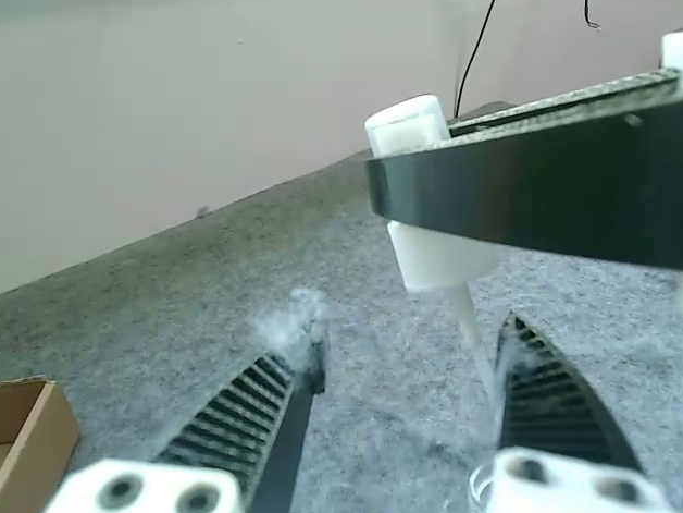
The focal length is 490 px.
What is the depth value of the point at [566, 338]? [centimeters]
Depth: 30.2 cm.
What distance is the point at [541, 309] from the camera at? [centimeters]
Roughly 32.6 cm from the viewpoint.
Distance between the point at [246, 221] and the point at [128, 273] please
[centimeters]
roughly 11.6 cm
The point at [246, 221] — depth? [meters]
0.476 m or so.
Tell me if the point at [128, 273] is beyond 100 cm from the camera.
Nope.
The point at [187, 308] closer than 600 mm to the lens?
Yep.
